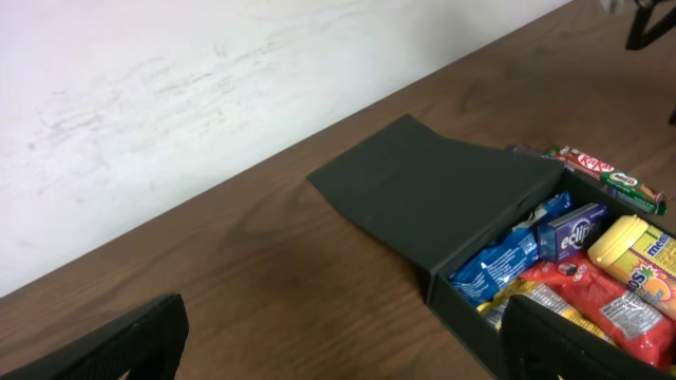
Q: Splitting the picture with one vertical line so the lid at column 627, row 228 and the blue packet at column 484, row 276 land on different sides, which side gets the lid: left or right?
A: Right
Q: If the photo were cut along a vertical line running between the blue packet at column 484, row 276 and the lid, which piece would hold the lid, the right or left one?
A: Right
